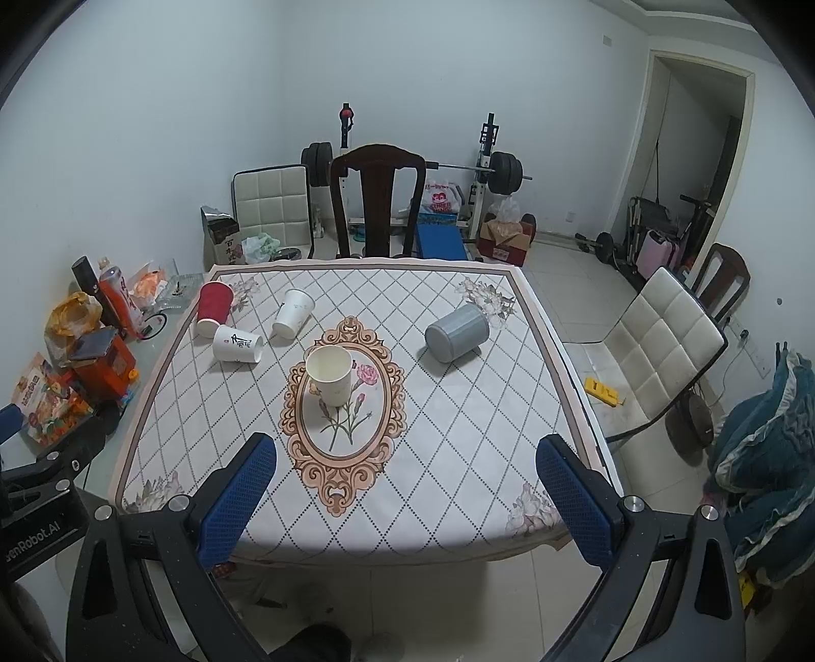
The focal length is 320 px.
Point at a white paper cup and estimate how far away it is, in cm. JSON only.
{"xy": [330, 375], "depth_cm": 46.3}
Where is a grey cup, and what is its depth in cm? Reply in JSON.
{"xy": [457, 332], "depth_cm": 55.1}
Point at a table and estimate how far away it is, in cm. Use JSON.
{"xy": [433, 484], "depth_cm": 43.1}
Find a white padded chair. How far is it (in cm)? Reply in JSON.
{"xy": [657, 347], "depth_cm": 81.9}
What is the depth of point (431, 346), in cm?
59.2
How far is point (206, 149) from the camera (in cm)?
93.0
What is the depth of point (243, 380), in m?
0.534
